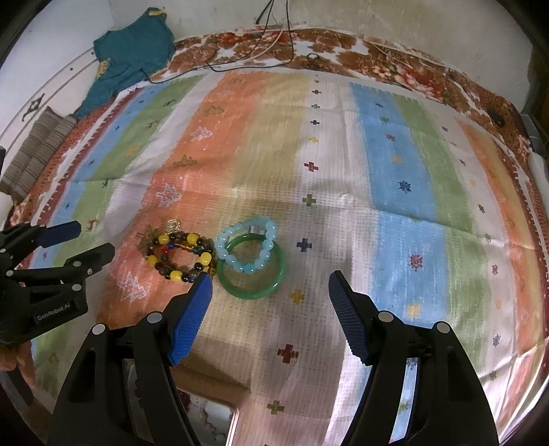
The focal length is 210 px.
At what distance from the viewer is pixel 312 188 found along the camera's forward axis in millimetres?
256

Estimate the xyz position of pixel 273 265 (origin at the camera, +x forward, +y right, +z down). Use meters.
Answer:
(0.218, 0.000, 0.043)

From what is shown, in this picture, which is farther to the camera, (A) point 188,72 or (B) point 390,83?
(A) point 188,72

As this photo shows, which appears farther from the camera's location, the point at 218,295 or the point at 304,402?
the point at 218,295

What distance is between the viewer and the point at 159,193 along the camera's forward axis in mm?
268

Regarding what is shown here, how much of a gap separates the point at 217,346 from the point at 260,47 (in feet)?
2.540

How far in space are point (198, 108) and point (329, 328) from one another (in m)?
0.433

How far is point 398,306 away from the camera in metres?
0.188

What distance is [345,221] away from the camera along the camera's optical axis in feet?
0.769

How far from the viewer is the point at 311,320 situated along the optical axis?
18.7cm

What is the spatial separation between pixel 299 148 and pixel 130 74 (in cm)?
73.1

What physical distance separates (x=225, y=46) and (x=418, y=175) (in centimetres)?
73.9

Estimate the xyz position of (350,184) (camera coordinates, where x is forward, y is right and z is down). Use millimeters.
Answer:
(260, 100, -52)

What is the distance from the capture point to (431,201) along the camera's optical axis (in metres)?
0.247

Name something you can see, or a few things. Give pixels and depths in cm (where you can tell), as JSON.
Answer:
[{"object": "striped cloth", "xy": [395, 178], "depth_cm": 26.6}, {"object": "green bangle", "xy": [252, 274]}, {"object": "pale blue bead bracelet", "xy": [247, 245]}]

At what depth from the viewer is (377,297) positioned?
194 mm

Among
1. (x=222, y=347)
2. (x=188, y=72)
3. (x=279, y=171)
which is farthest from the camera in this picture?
(x=188, y=72)

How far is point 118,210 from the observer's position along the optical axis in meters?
0.254
